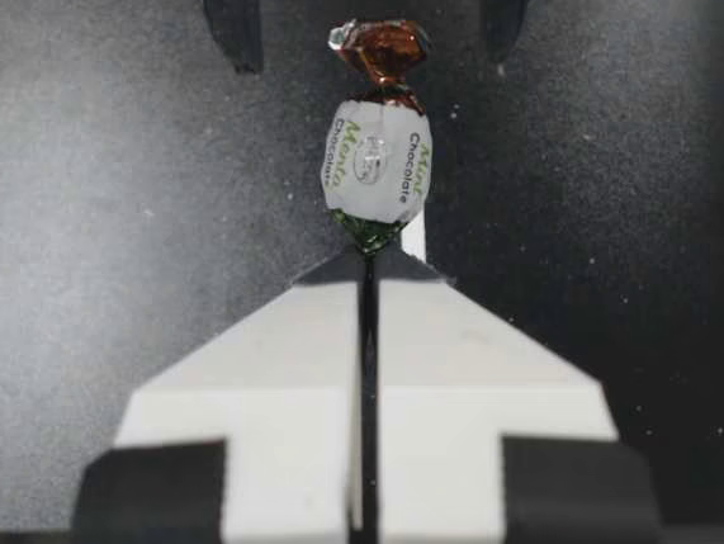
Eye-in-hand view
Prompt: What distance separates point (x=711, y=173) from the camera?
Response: roughly 33.4 cm

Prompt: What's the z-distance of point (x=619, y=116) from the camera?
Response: roughly 33.8 cm

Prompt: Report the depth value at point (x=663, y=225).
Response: roughly 33.2 cm

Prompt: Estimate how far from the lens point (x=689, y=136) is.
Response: roughly 33.6 cm

